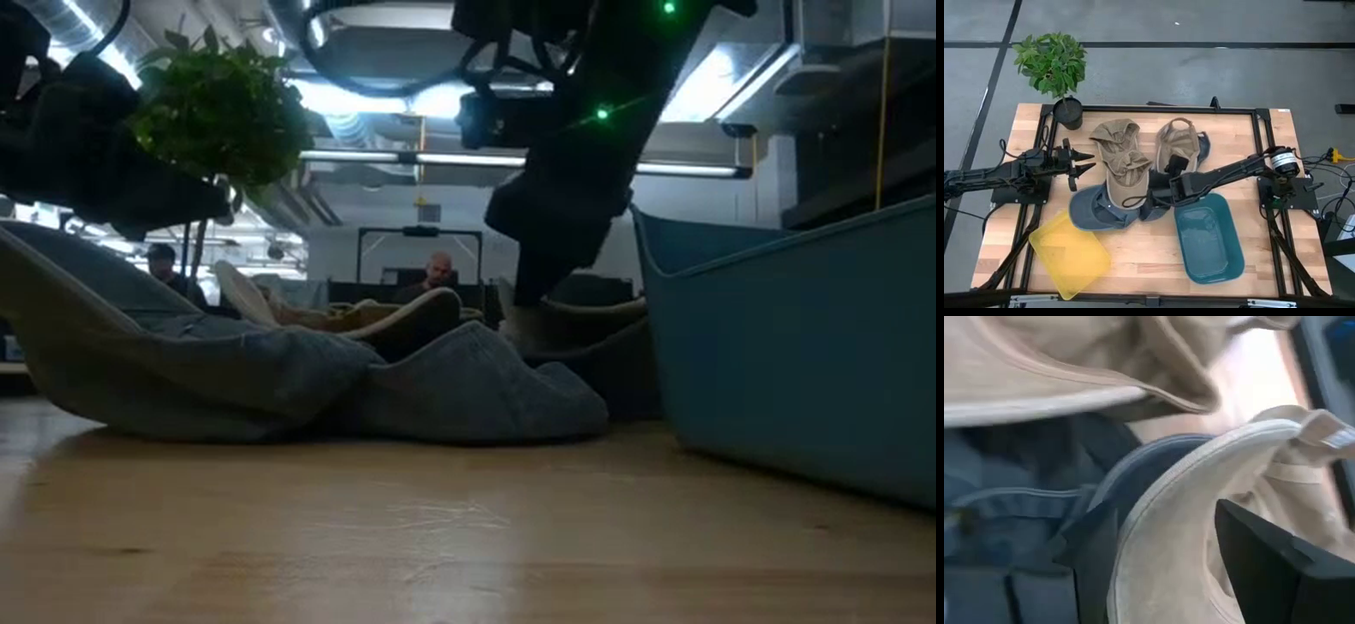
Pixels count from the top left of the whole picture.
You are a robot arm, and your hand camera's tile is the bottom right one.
Question: Work out which of point column 1286, row 555 and point column 1101, row 508 is closer to the camera.
Answer: point column 1286, row 555

Question: is point column 1232, row 525 closer than 4 centimeters to the camera
Answer yes or no.
Answer: No.

Question: What's the range from the camera to point column 1283, row 601 (centimeters)? Number only.
Answer: 6.5

Question: How far is point column 1257, row 372 from me, looking through this camera (centimeters)? Number only.
Answer: 31.7

Question: In this picture, how far from the camera is point column 987, row 536 (centimeters)? Number only.
Answer: 13.5

